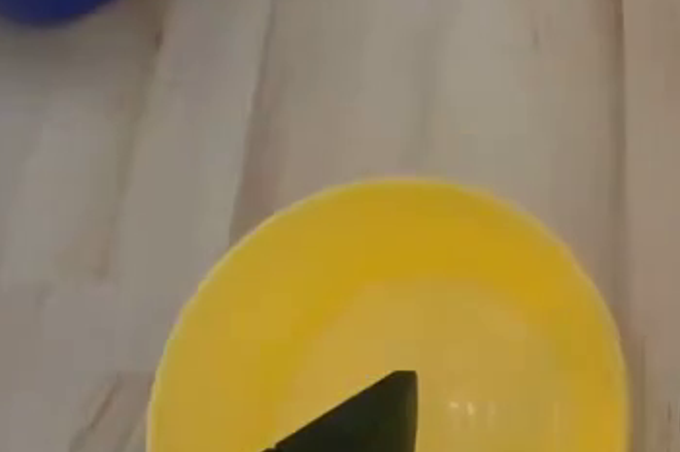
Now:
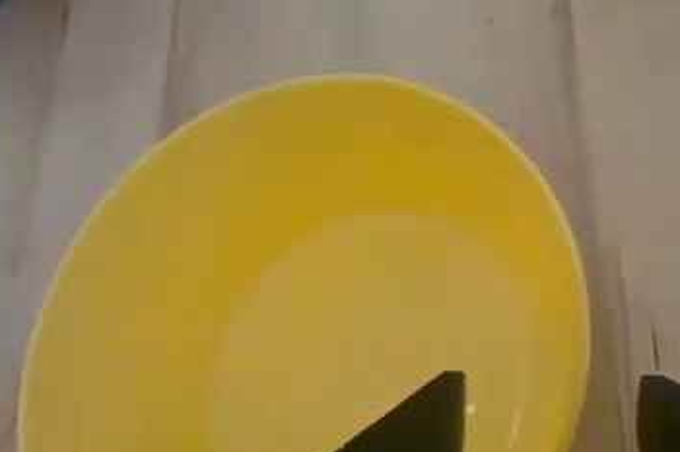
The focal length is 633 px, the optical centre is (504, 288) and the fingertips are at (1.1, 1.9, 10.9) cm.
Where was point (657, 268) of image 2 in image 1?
[676, 359]
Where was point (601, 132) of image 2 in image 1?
[640, 231]
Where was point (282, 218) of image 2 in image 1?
[363, 280]
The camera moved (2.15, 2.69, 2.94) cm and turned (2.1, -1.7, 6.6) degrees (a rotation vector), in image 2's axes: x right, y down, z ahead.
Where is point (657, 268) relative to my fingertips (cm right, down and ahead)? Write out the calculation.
Same point in image 1: (676, 359)
Lens distortion: small
Corrected for the turn = (676, 359) rotated by (-2.1, 1.7, -6.6) degrees = (706, 362)
Disparity in y = 362 - 268 = 94 px
Pixels from centre = 362 - 288 = 74 px
Depth = (focal length * move down - pixels from centre * move ahead) / disparity = (633 * 2.69 - 74 * 2.94) / 94 = (1702.77 - 217.56) / 94 = 1485.21 / 94 = 15.8 cm
Right of the camera = (x - centre x) * depth / focal length = (657 - 504) * 15.8 / 633 = 3.8 cm
Down from the camera = (y - centre y) * depth / focal length = (268 - 288) * 15.8 / 633 = -0.5 cm
From the fingertips = (right, down, depth) - fingertips = (3.8, -0.5, 15.8) - (1.1, 1.9, 10.9) = (2.7, -2.4, 4.9) cm
Would the fingertips close on that exact spot? no
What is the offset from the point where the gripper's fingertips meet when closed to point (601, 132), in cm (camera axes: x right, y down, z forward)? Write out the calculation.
Same point in image 1: (640, 231)
Lens distortion: small
Corrected for the turn = (640, 231) rotated by (-2.1, 1.7, -6.6) degrees = (653, 238)
Disparity in y = 238 - 132 = 106 px
Pixels from centre = 238 - 288 = -50 px
Depth = (focal length * move down - pixels from centre * move ahead) / disparity = (633 * 2.69 - (-50) * 2.94) / 106 = (1702.77 - (-147)) / 106 = 1849.77 / 106 = 17.5 cm
Right of the camera = (x - centre x) * depth / focal length = (601 - 504) * 17.5 / 633 = 2.7 cm
Down from the camera = (y - centre y) * depth / focal length = (132 - 288) * 17.5 / 633 = -4.3 cm
From the fingertips = (right, down, depth) - fingertips = (2.7, -4.3, 17.5) - (1.1, 1.9, 10.9) = (1.6, -6.2, 6.6) cm
Would the fingertips close on that exact spot? no
